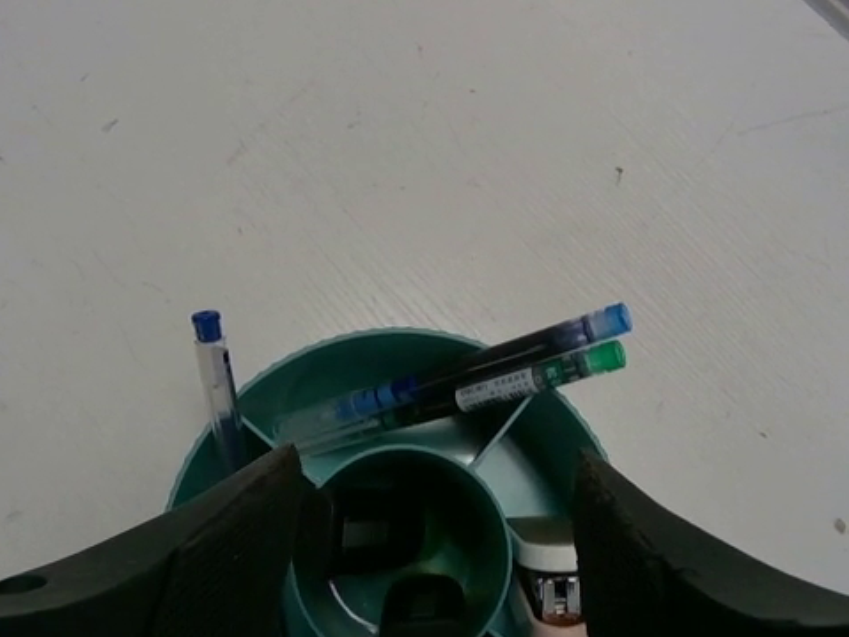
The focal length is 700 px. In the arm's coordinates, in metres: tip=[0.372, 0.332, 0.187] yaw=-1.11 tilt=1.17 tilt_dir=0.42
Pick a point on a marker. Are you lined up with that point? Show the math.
Marker: at (578, 366)
Going straight down, the gripper lands at: (421, 508)
Offset right in the picture ≈ 0.048 m
Offset up in the picture ≈ 0.042 m
Picture right, in the arm's axes = (cos(yaw), sin(yaw)) = (cos(-1.11), sin(-1.11)) = (0.445, -0.896)
Picture up, in the arm's axes = (-sin(yaw), cos(yaw)) = (0.896, 0.445)
Move = offset right × picture right + offset up × picture up = 0.048 × (0.445, -0.896) + 0.042 × (0.896, 0.445) = (0.059, -0.024) m
New position = tip + move = (0.372, 0.332) + (0.059, -0.024) = (0.431, 0.308) m
Length of the move = √(0.059² + (-0.024)²) = 0.064 m
Lined up (within 0.02 m)? 0.064 ≥ 0.02, so no
